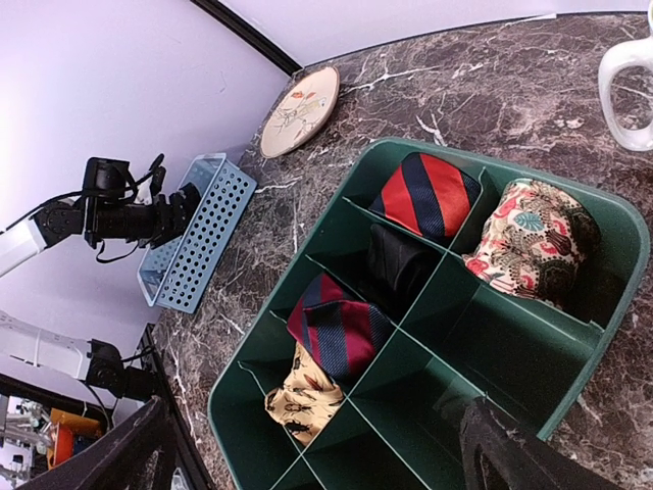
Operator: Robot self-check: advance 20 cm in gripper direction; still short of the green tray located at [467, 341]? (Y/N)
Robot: N
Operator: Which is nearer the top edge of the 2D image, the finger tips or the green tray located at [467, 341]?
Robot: the green tray located at [467, 341]
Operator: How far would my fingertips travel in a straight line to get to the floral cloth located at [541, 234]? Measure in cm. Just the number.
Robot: 15.0
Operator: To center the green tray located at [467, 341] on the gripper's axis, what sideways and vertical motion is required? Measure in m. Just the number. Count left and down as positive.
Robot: (-0.114, 0.084)
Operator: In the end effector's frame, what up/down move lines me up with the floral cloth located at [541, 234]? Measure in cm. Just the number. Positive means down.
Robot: -2.3
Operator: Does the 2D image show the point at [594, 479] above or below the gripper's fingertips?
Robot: below
